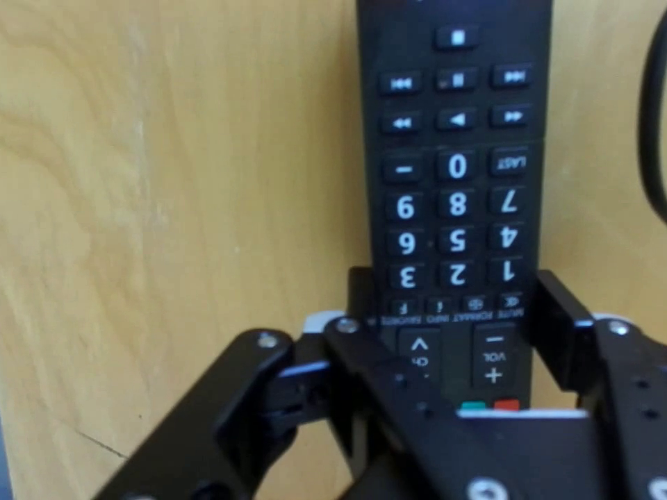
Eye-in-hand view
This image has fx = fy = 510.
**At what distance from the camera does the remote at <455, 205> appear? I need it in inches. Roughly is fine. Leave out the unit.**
6

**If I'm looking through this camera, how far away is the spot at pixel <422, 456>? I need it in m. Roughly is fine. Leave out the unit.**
0.07

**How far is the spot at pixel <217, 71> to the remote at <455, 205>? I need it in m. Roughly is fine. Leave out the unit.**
0.09

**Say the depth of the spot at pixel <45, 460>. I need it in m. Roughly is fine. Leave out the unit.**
0.23

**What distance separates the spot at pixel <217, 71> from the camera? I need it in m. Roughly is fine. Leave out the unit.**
0.16

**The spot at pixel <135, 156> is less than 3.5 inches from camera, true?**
no

